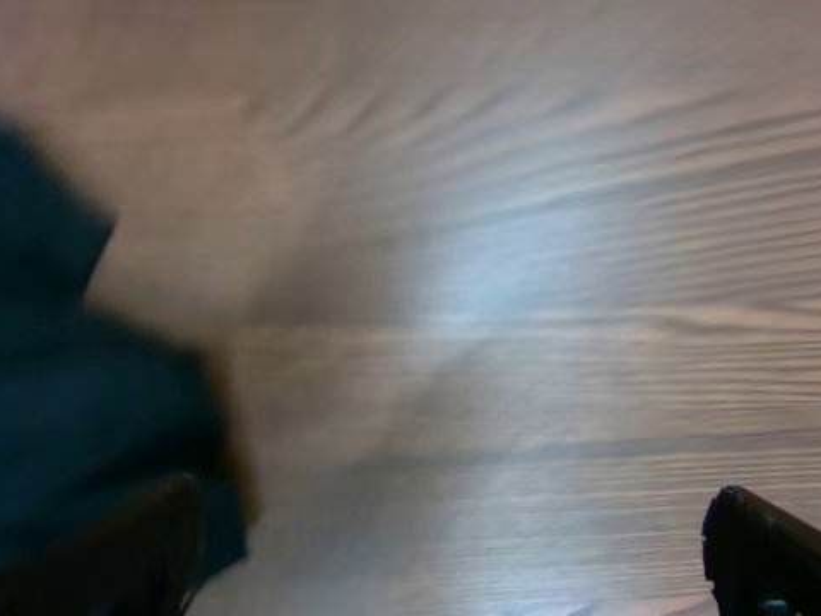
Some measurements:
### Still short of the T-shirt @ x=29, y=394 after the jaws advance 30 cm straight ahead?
no

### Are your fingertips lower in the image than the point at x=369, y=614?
No.

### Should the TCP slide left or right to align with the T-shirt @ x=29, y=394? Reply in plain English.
The side of the gripper that the T-shirt @ x=29, y=394 is on is the left.

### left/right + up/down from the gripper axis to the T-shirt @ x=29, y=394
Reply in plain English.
To line the gripper up with the T-shirt @ x=29, y=394 in its own frame, it should move 19.9 cm to the left and 7.6 cm down.

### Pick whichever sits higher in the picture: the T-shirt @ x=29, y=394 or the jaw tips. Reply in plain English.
The T-shirt @ x=29, y=394 is higher in the picture.

